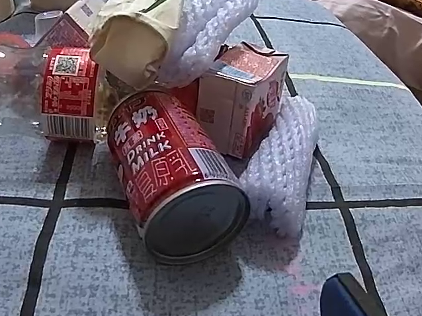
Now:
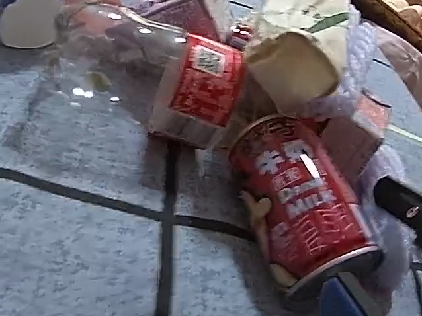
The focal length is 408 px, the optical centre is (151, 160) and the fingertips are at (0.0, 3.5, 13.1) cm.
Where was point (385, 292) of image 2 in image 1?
[290, 237]
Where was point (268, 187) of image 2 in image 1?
[121, 154]
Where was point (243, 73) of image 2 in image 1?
[97, 66]
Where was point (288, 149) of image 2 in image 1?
[135, 117]
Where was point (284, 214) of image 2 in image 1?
[130, 173]
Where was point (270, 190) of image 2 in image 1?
[122, 156]
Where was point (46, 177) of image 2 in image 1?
out of view
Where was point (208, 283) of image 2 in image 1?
[81, 249]
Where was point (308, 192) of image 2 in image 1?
[147, 147]
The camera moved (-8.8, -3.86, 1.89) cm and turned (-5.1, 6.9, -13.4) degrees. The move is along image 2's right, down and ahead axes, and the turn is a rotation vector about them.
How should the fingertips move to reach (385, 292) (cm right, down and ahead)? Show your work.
Same point in image 1: (290, 237)
Lens distortion: too large to triangulate
Depth by eye: about 18.7 cm
Right of the camera: about 12.7 cm
Down from the camera: about 7.2 cm
Offset = (right, down, depth) - fingertips = (12.7, 7.2, 18.7) - (0.0, 3.5, 13.1) = (12.7, 3.7, 5.6) cm
Between the fingers? no
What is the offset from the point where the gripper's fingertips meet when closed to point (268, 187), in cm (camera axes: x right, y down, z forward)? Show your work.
Same point in image 1: (121, 154)
Lens distortion: small
Without the rotation = (121, 154) rotated by (5.1, -6.9, 13.4) degrees = (78, 105)
Shift in x = 78 - 268 = -190 px
Pixels from centre = 78 - 151 = -73 px
Depth = (focal length * move right - pixels from centre * move ahead) / shift = (408 * (-8.8) - (-73) * 1.89) / (-190) = (-3590.4 - (-137.97)) / (-190) = -3452.43 / (-190) = 18.2 cm
Right of the camera: about 5.4 cm
Down from the camera: about 1.3 cm
Offset = (right, down, depth) - fingertips = (5.4, 1.3, 18.2) - (0.0, 3.5, 13.1) = (5.4, -2.2, 5.1) cm
Between the fingers? no
